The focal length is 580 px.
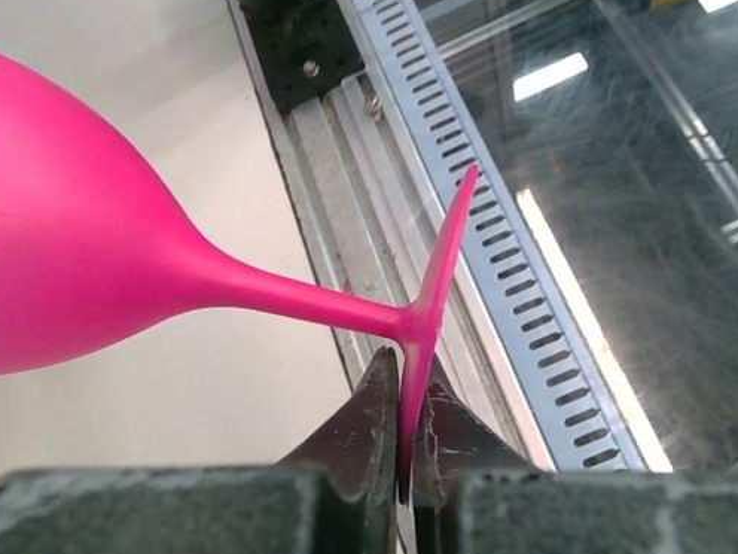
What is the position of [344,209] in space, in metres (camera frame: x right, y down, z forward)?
(-0.015, -0.044, 0.378)

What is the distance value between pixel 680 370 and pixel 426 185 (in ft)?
0.59

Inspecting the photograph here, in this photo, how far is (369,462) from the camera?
7.8cm

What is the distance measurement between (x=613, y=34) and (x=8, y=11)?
534 mm

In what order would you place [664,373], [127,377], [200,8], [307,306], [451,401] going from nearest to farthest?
[451,401] < [307,306] < [664,373] < [127,377] < [200,8]

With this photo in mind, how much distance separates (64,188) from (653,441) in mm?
276

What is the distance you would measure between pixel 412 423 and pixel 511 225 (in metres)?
0.26

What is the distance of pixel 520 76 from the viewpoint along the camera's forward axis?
36.9 centimetres

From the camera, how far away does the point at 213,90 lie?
17.71 inches

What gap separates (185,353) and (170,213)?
0.27m

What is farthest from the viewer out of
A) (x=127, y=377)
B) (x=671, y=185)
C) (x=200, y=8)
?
(x=200, y=8)

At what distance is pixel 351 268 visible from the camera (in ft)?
1.19

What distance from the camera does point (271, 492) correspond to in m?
0.03

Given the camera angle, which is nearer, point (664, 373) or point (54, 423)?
point (664, 373)

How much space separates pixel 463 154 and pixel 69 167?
28.0 centimetres

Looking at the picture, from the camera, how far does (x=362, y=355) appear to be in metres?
0.34

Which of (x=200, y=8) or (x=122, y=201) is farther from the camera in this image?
(x=200, y=8)

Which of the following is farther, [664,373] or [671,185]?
[671,185]

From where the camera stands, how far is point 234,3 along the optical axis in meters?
0.47

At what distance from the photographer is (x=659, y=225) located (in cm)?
31.0

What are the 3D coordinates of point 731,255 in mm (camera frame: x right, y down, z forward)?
(193, -12, 293)

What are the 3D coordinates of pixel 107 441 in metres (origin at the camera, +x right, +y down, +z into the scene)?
(-0.165, 0.105, 0.377)

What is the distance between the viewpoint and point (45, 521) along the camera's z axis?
0.111 ft
